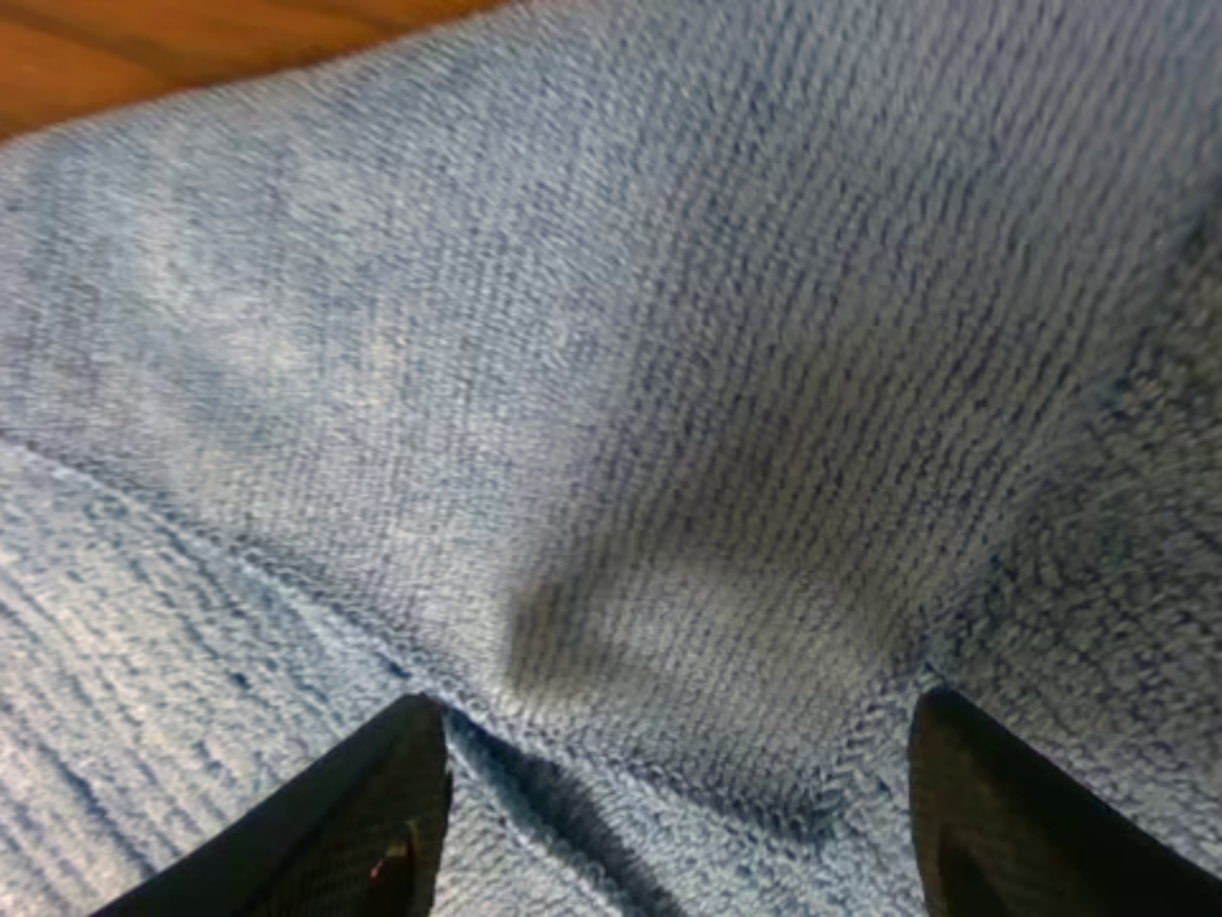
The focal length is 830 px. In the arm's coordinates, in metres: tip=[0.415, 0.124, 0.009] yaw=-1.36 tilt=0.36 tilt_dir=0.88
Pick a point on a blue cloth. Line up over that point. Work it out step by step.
Blue cloth: at (660, 373)
Spot straight below the gripper: (692, 702)
Gap right in the image ≈ -0.004 m
Gap up in the image ≈ 0.044 m
Image right, in the arm's axes = (cos(yaw), sin(yaw)) = (cos(-1.36), sin(-1.36)) = (0.209, -0.978)
Image up, in the arm's axes = (-sin(yaw), cos(yaw)) = (0.978, 0.209)
Move = gap right × image right + gap up × image up = -0.004 × (0.209, -0.978) + 0.044 × (0.978, 0.209) = (0.042, 0.013) m
Target = tip + move = (0.415, 0.124) + (0.042, 0.013) = (0.457, 0.137) m
Distance to move = √(0.042² + 0.013²) = 0.044 m
Lined up before the move (within 0.02 m)? 0.044 ≥ 0.02, so no
